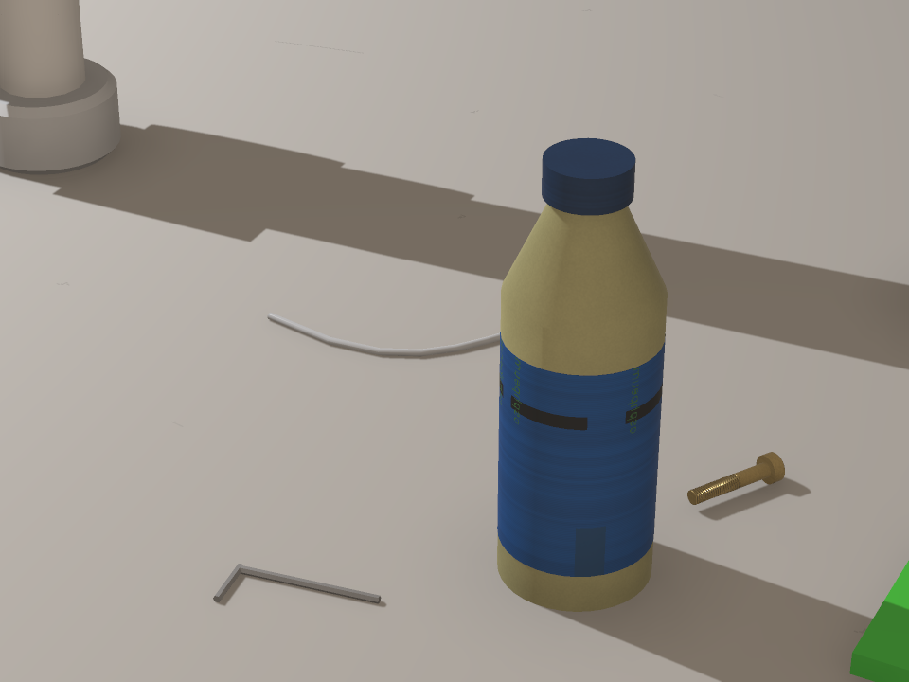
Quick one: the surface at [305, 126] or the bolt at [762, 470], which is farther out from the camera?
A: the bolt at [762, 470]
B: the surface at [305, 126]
B: the surface at [305, 126]
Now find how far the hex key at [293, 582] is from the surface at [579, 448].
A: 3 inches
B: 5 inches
B: 5 inches
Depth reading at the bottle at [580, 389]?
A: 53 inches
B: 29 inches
B: 29 inches
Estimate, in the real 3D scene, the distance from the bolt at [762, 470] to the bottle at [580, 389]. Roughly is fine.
5 inches.
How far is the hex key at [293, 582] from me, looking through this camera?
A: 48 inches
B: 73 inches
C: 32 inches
C: 32 inches
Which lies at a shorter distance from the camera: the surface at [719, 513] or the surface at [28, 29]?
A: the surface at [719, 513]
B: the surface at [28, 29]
A: the surface at [719, 513]
